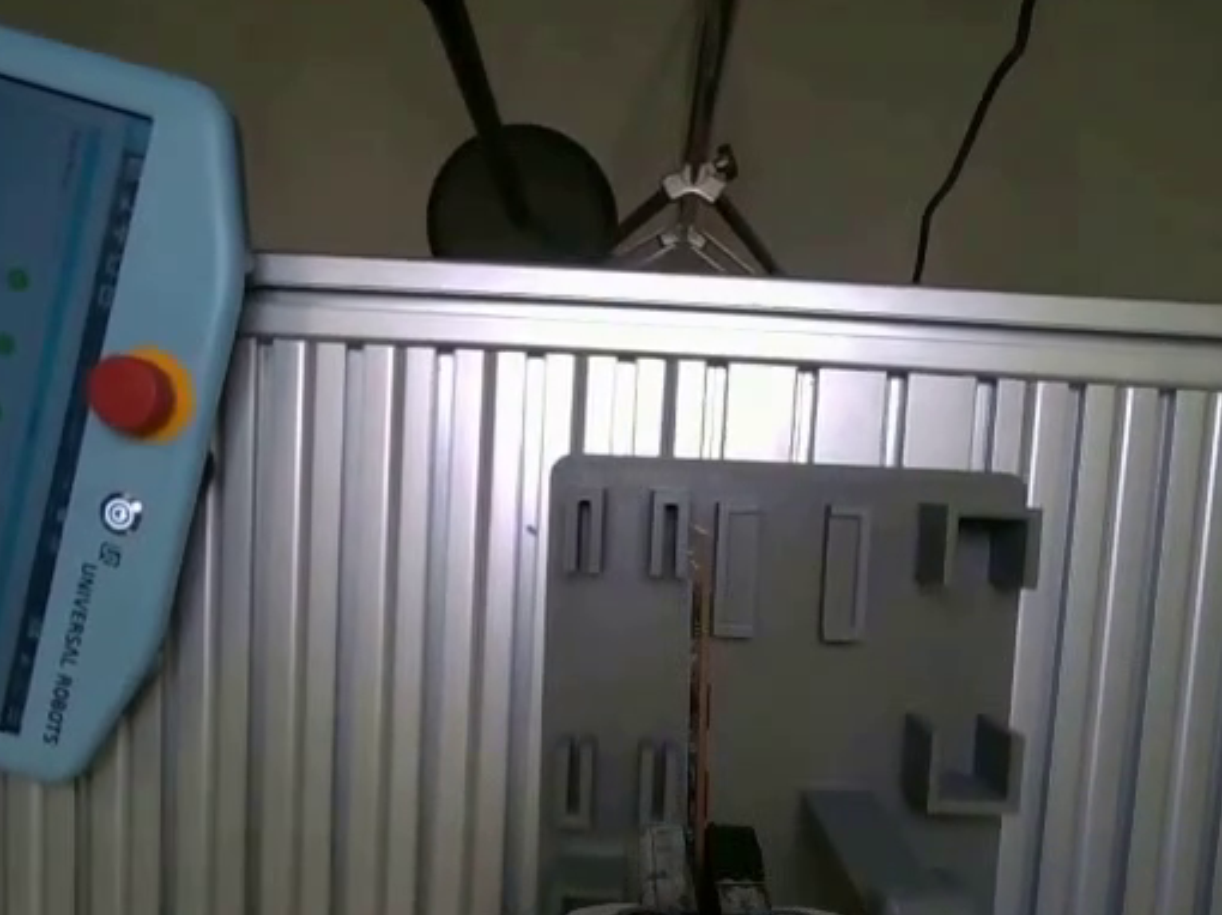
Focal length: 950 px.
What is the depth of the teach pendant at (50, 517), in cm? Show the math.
Real size ≈ 29.8 cm
Edges: (50, 41), (50, 779)
Apparent size = 779 - 41 = 738 px
Depth = focal length · real size / apparent size = 950 · 29.8 / 738 = 38.4 cm
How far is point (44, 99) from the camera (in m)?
0.370
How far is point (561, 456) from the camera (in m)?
0.417
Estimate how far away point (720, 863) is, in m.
0.146
